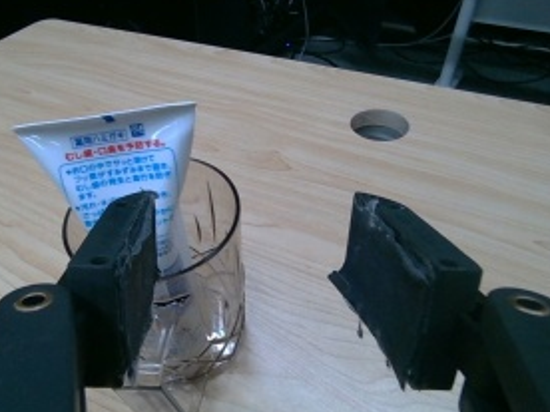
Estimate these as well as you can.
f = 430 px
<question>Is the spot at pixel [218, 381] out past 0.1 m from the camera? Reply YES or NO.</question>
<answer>YES</answer>
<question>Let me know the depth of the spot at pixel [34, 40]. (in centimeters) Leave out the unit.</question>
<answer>57.7</answer>
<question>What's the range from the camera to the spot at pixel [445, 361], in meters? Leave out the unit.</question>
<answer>0.080</answer>
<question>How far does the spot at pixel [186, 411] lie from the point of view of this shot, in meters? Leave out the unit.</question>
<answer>0.219</answer>
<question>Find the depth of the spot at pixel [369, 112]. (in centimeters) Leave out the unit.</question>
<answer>41.7</answer>
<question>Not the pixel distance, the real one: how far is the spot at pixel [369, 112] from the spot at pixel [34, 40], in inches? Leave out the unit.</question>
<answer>18.9</answer>
